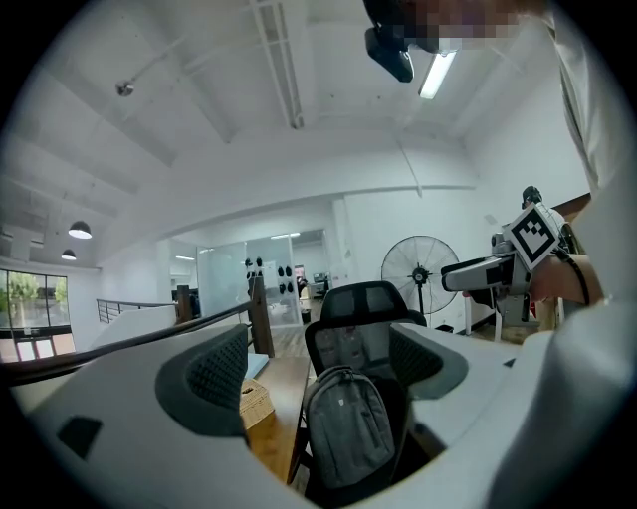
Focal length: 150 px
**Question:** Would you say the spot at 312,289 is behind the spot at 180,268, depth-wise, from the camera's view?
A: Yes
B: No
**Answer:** A

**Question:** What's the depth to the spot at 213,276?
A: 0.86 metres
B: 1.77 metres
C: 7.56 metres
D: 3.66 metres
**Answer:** D

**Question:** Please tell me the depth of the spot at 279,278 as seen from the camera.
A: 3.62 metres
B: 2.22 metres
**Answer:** A

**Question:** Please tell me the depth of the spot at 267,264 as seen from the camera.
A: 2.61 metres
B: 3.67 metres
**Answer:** B

